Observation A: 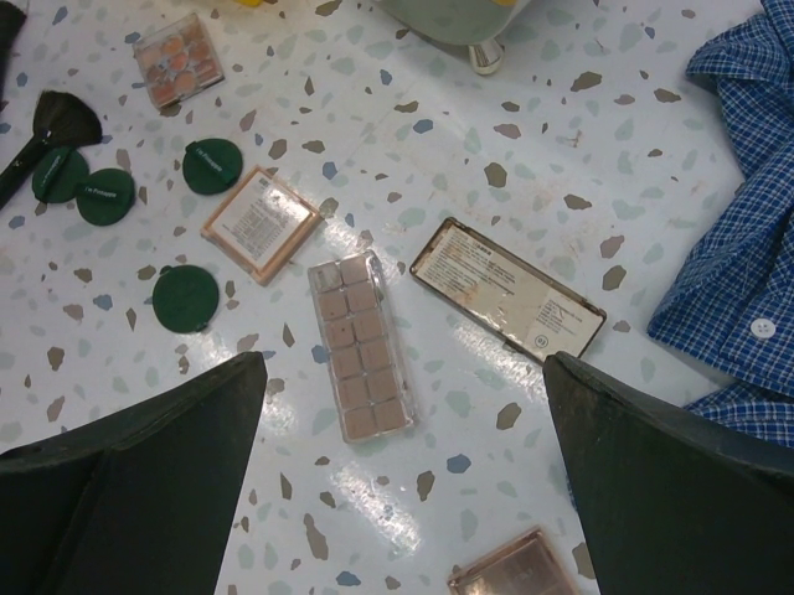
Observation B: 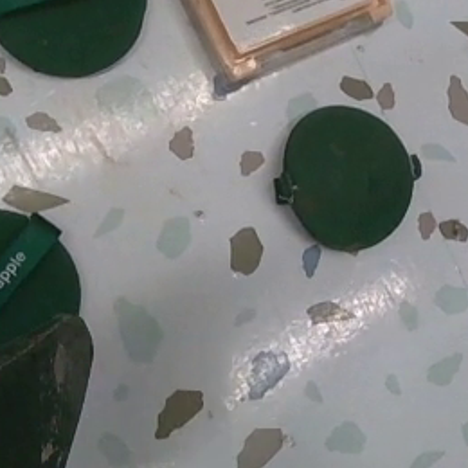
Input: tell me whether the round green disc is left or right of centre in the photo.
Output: right
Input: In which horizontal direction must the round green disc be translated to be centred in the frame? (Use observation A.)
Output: right
